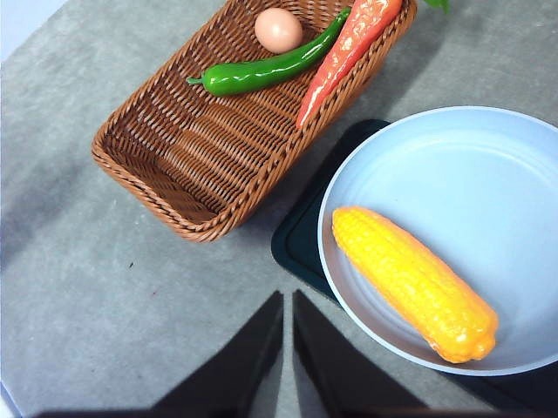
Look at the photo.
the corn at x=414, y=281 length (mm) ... 134
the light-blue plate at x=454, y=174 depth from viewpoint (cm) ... 31.3
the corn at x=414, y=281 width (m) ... 0.045
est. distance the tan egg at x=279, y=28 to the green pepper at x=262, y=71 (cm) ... 4.8
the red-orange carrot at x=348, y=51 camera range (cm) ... 33.2
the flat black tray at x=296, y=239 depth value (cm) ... 33.2
